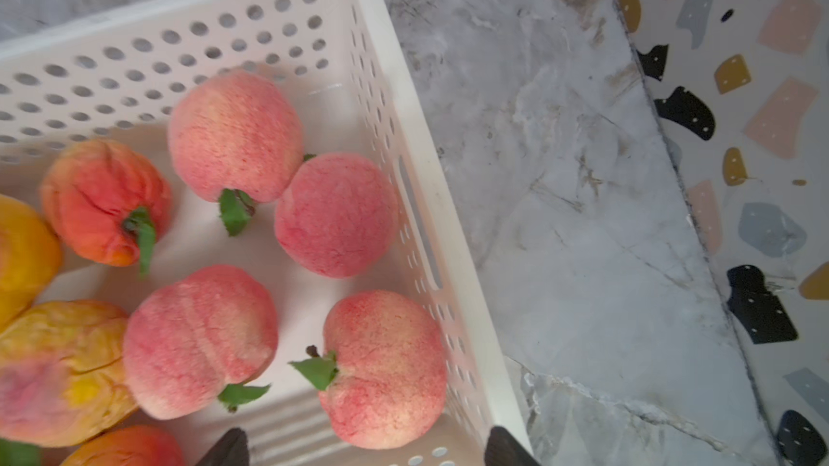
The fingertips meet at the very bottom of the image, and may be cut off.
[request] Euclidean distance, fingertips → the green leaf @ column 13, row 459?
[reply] about 0.202 metres
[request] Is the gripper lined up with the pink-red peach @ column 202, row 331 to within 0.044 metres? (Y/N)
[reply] N
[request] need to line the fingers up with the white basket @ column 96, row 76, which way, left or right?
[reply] left
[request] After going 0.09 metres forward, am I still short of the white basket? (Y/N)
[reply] Y
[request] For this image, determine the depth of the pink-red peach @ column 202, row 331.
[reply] about 0.150 metres
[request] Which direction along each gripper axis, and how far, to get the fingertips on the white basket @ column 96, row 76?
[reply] 0.143 metres to the left, 0.092 metres up, 0.127 metres forward
